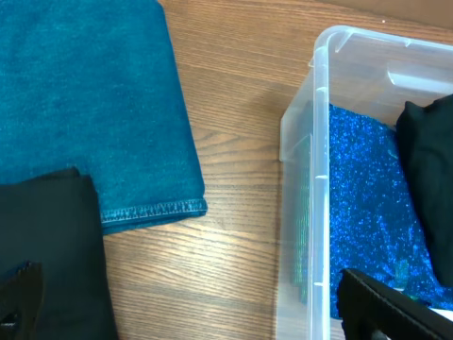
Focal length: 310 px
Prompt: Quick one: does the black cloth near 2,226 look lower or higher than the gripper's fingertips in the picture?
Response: higher

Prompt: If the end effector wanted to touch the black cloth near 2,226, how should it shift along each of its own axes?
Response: left 15.8 cm, down 8.4 cm and forward 14.1 cm

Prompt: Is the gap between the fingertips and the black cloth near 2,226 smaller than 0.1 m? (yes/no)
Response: no

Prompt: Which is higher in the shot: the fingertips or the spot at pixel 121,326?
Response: the fingertips

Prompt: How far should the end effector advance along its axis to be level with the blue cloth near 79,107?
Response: 25.1 cm

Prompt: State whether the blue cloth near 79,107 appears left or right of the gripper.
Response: left

